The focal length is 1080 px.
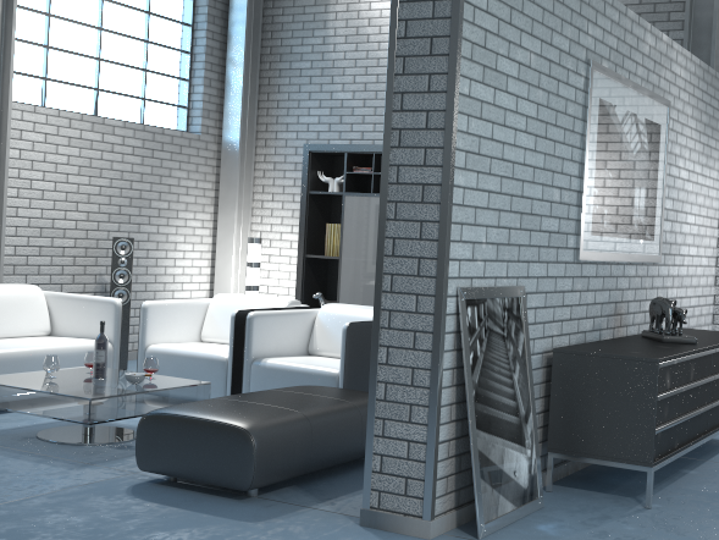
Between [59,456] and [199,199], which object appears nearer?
[59,456]

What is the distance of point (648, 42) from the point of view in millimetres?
6235

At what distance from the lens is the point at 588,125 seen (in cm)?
539

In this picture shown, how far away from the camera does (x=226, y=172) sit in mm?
10029

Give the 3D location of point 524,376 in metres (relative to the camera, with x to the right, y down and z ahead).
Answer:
(0.73, 0.47, 4.74)

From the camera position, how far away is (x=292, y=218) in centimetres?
1003

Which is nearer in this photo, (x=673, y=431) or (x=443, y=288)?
(x=443, y=288)

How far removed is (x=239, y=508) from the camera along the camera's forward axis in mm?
4548

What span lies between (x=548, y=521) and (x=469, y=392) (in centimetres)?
74

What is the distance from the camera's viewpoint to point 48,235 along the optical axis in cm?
852

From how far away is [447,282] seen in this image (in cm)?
419

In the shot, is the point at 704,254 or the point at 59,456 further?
the point at 704,254

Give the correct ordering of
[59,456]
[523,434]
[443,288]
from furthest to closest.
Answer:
[59,456]
[523,434]
[443,288]

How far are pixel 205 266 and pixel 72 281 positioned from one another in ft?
5.30

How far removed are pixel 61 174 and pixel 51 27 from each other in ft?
3.82

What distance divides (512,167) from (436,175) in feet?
1.96

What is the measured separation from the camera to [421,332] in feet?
13.8

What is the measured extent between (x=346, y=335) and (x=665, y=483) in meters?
1.97

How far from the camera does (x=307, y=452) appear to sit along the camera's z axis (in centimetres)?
492

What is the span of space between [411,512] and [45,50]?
577cm

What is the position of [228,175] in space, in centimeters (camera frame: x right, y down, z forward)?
(-119, -87, 1001)

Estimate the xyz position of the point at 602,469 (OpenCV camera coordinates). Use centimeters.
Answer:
(128, 106, 566)

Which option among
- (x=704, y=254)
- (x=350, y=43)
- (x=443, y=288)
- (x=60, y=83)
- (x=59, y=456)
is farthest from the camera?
(x=350, y=43)
